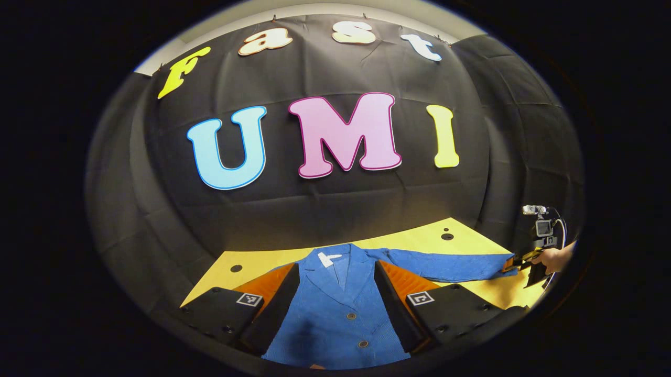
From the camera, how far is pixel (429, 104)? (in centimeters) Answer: 54.8 centimeters
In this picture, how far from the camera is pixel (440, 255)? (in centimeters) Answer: 42.1 centimeters
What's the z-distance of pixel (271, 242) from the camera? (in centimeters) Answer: 62.2 centimeters
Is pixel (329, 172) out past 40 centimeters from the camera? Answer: yep
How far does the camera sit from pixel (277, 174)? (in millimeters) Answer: 544 millimeters
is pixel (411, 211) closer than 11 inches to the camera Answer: nope
